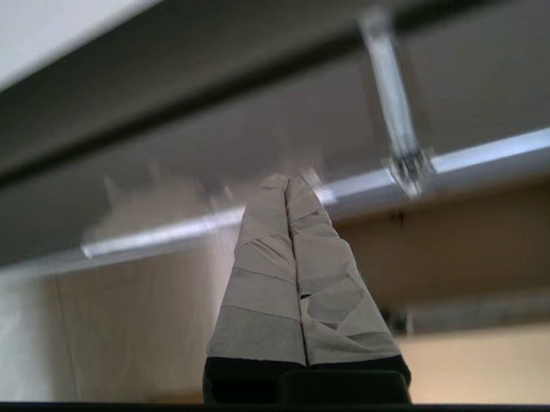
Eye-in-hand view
### is pixel x=19, y=369 nearer to camera compared to pixel x=173, y=359
[1] No
[2] Yes
2

### Tell me the distance from the viewpoint to pixel x=61, y=386.
[1] 5.1 metres
[2] 2.5 metres
[3] 1.2 metres
3

### Work out how far pixel x=201, y=273 is from the camera's viewpoint.
[1] 4.6 metres
[2] 2.1 metres
[3] 9.9 metres
2

